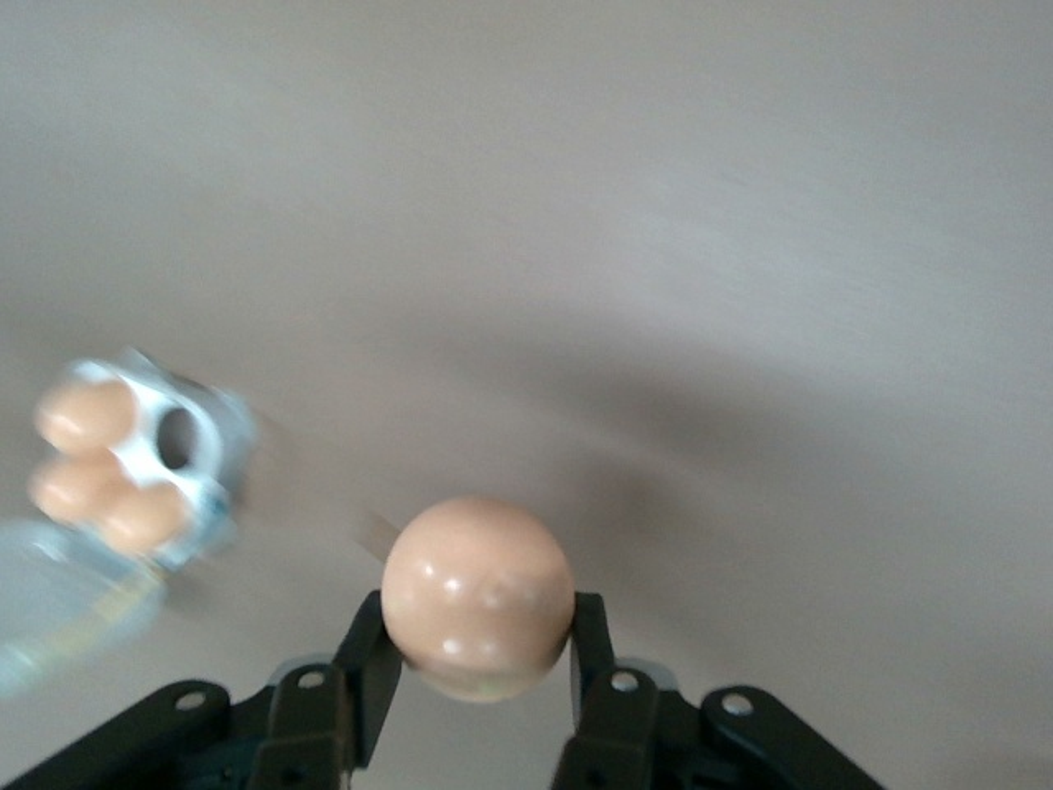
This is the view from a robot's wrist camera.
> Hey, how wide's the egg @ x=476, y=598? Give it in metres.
About 0.042 m
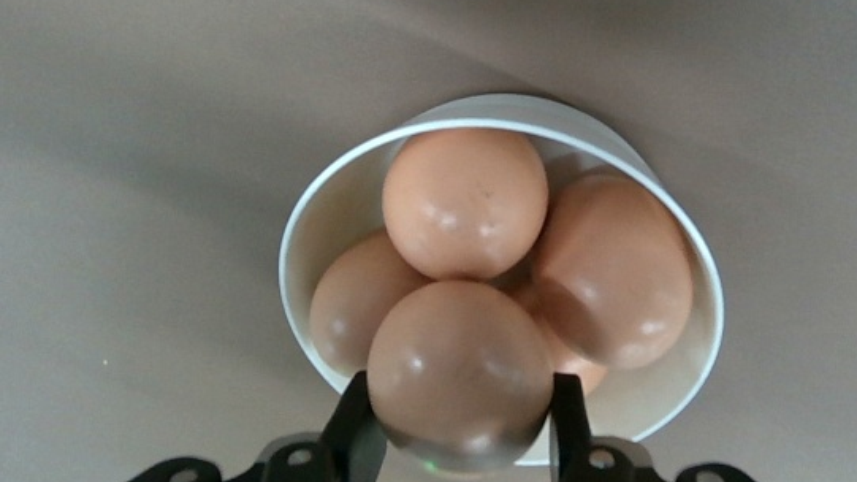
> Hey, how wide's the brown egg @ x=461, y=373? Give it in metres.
About 0.042 m
